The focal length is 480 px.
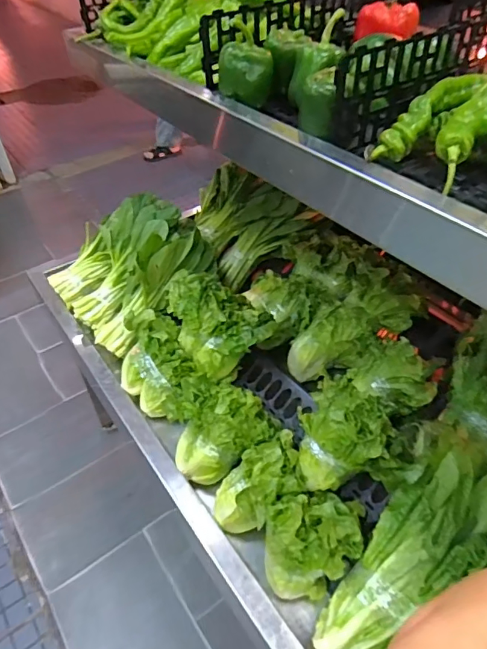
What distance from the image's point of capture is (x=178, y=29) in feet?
2.61

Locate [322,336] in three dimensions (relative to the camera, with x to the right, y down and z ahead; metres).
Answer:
(0.155, 0.023, 0.943)

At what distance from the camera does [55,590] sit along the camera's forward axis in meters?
1.34

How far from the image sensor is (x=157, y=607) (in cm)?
131.3

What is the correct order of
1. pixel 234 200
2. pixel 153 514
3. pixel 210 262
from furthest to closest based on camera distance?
pixel 153 514 → pixel 234 200 → pixel 210 262

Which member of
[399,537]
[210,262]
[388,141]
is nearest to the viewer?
[388,141]

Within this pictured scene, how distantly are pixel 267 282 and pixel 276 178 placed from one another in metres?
0.49

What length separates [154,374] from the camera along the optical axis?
0.90 m

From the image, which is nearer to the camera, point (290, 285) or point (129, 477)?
point (290, 285)

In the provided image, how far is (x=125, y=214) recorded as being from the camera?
105.2 centimetres

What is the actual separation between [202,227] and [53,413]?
1.02 metres

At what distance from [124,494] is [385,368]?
3.423 ft

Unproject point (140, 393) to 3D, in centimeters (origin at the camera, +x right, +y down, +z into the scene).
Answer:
(-19.7, 13.2, 91.3)

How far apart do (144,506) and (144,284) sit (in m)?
0.85

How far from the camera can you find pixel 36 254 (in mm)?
2530

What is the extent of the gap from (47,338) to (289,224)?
4.407 feet

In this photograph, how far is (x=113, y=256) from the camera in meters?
1.08

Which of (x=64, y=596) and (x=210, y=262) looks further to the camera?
(x=64, y=596)

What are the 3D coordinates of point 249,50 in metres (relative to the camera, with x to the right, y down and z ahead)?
(0.008, -0.359, 0.626)

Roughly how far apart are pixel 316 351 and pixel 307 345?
22 millimetres

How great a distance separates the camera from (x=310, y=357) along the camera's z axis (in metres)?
0.95

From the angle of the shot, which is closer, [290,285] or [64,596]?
[290,285]

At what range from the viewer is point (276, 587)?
2.216 ft
